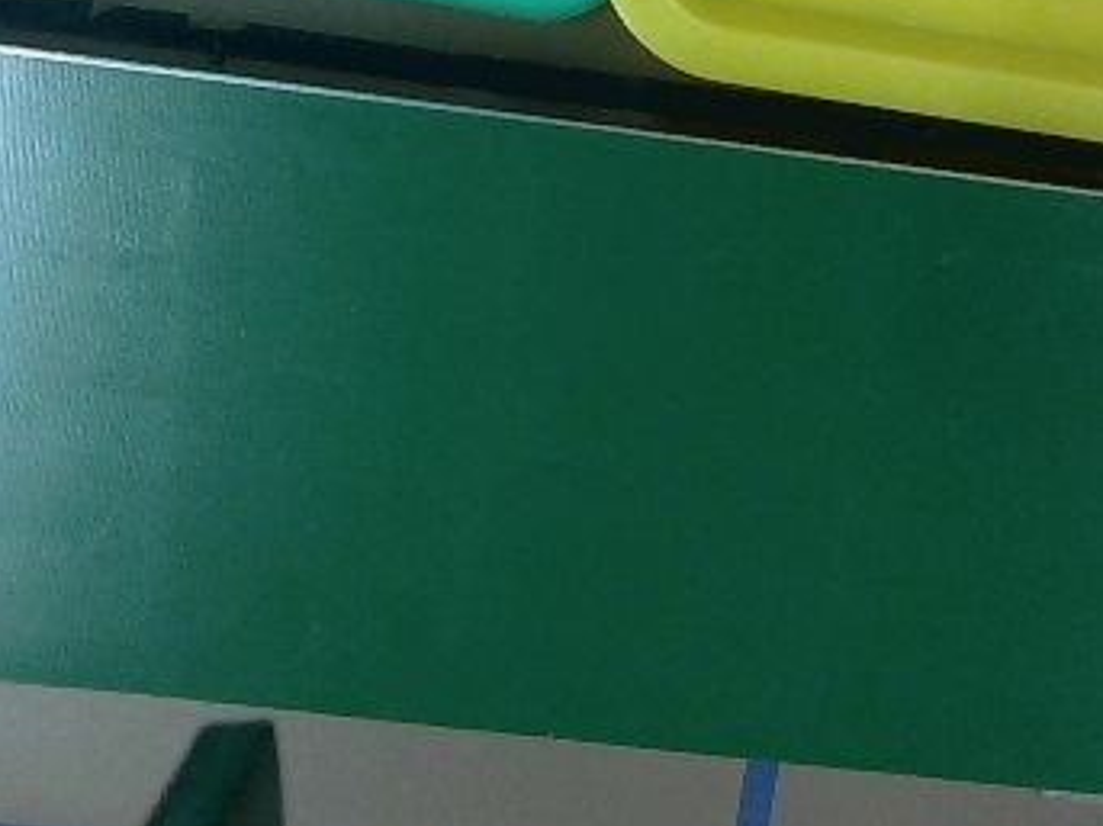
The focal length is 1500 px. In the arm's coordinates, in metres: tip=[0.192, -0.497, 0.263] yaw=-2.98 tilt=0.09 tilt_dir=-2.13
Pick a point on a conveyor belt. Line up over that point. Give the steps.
Conveyor belt: at (548, 403)
Where the gripper would land: (620, 413)
Gap right in the picture ≈ -0.018 m
Gap up in the picture ≈ 0.003 m
Picture right, in the arm's axes = (cos(yaw), sin(yaw)) = (cos(-2.98), sin(-2.98)) = (-0.987, -0.161)
Picture up, in the arm's axes = (-sin(yaw), cos(yaw)) = (0.161, -0.987)
Move = gap right * picture right + gap up * picture up = -0.018 * (-0.987, -0.161) + 0.003 * (0.161, -0.987) = (0.018, 0.000) m
Target = tip + move = (0.192, -0.497) + (0.018, 0.000) = (0.210, -0.497) m
Length of the move = sqrt(0.018^2 + 0.000^2) = 0.018 m
Lined up before the move (within 0.02 m)? 0.018 < 0.02, so yes
